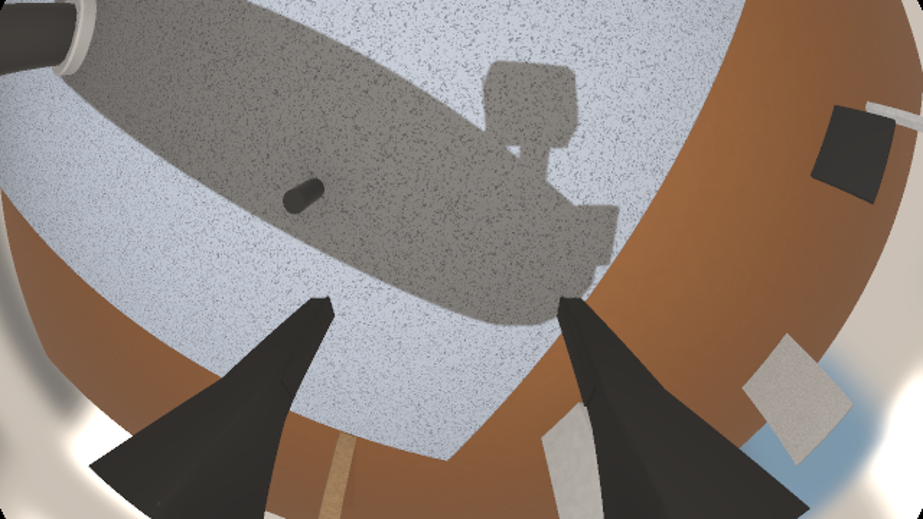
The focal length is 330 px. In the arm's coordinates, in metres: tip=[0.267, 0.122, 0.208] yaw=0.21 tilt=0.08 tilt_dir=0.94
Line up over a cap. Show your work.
Cap: at (303, 195)
Spot straight below the gripper: (446, 205)
Error right in the image ≈ -0.078 m
Error up in the image ≈ 0.021 m
Image right, in the arm's axes = (cos(yaw), sin(yaw)) = (cos(0.21), sin(0.21)) = (0.978, 0.208)
Image up, in the arm's axes = (-sin(yaw), cos(yaw)) = (-0.208, 0.978)
Move = error right * image right + error up * image up = -0.078 * (0.978, 0.208) + 0.021 * (-0.208, 0.978) = (-0.081, 0.004) m
Goal = tip + move = (0.267, 0.122) + (-0.081, 0.004) = (0.186, 0.126) m
Distance to move = sqrt((-0.081)^2 + 0.004^2) = 0.081 m
Lined up before the move (within 0.02 m)? 0.081 >= 0.02, so no
